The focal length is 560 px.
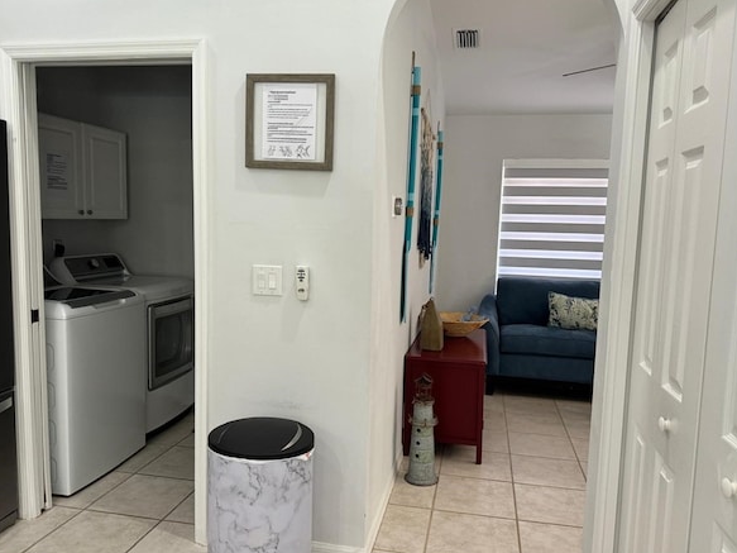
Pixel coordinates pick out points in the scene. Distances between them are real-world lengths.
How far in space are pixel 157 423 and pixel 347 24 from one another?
2.65 metres

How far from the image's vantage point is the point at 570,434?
3.86m

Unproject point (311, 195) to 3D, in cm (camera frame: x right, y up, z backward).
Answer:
(-22, 31, -215)

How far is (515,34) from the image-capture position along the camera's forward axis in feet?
11.7

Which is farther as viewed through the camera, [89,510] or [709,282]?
[89,510]

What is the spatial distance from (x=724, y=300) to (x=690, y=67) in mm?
640

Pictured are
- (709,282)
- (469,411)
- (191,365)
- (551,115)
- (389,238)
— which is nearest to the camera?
(709,282)

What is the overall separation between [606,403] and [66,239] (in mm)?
3355

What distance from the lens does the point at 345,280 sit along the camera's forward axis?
7.08 feet

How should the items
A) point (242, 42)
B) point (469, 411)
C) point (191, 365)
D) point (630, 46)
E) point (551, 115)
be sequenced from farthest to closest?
point (551, 115) > point (191, 365) > point (469, 411) > point (242, 42) > point (630, 46)

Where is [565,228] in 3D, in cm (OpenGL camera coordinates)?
(193, 47, -552)

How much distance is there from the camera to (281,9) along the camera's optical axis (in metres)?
2.10

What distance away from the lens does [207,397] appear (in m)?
2.32

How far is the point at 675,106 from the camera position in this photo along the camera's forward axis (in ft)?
4.98

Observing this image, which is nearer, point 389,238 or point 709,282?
point 709,282

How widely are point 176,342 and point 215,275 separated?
5.36 ft

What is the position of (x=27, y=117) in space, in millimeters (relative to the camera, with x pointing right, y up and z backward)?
(-1458, 680, -2417)

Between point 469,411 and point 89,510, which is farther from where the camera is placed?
point 469,411

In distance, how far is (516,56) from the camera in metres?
3.96

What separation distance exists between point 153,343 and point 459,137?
3621 mm

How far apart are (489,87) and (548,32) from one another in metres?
1.17

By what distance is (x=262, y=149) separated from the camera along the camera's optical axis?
2.16m

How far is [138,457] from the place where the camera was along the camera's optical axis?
3.24 metres
